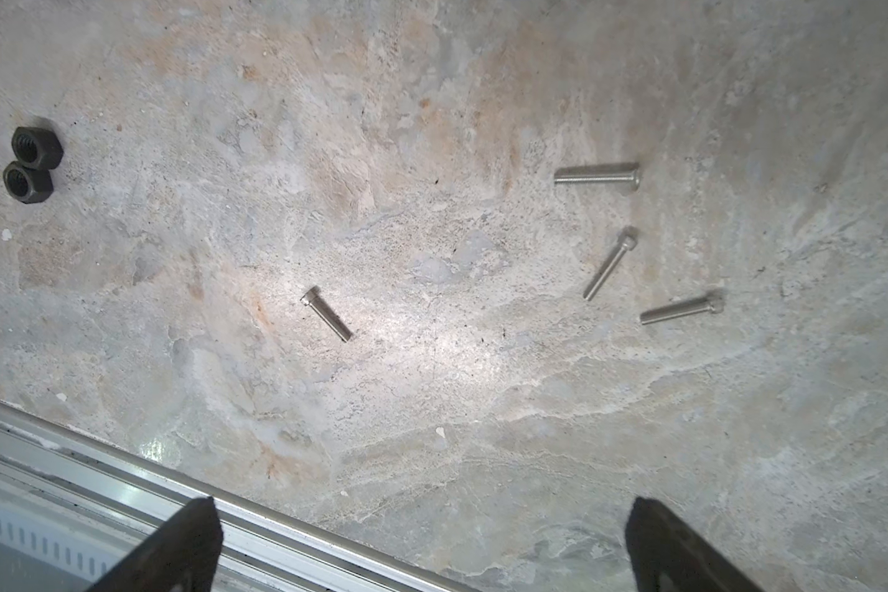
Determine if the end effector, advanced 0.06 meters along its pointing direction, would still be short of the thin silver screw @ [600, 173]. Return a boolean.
True

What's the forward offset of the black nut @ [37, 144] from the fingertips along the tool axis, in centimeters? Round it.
Something like 19 centimeters.

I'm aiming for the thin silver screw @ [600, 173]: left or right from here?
Right, judging by the image.

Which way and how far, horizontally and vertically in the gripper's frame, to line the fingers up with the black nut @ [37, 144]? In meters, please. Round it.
The in-plane displacement from the gripper axis to the black nut @ [37, 144] amounts to 0.22 meters to the left and 0.05 meters up.

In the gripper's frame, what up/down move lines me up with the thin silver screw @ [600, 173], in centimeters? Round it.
The up/down offset of the thin silver screw @ [600, 173] from the tool axis, in the gripper's own frame, is 4 centimeters up.

